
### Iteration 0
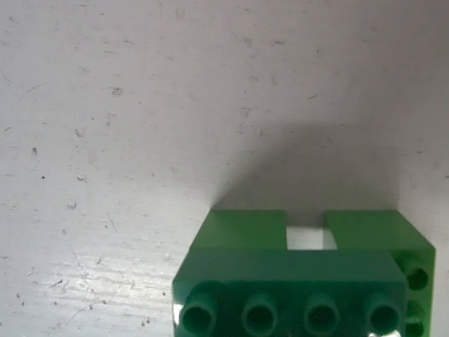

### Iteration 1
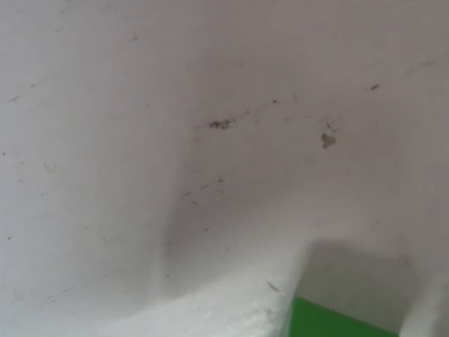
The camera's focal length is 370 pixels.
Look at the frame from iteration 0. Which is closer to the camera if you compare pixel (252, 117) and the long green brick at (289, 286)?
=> long green brick at (289, 286)
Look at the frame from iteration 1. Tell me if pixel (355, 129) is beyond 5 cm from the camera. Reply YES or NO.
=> YES

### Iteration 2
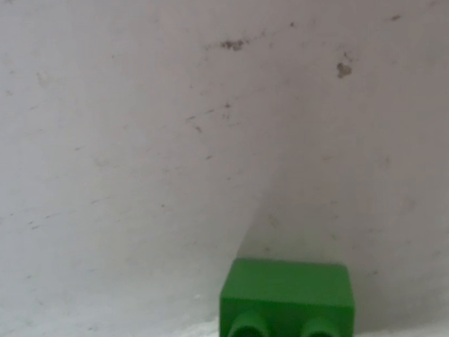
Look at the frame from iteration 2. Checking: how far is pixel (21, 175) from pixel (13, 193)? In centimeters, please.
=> 0.6
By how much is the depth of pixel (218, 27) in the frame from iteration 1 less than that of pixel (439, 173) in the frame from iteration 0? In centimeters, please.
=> 4.7
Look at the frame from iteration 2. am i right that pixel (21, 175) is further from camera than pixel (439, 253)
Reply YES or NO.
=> YES
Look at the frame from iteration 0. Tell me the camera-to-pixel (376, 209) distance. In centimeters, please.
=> 14.8
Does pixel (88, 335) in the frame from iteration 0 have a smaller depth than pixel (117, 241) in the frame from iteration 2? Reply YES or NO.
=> NO
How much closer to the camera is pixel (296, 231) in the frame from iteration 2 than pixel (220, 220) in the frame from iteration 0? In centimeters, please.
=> 4.3
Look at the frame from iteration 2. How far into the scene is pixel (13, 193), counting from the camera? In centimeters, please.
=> 11.6
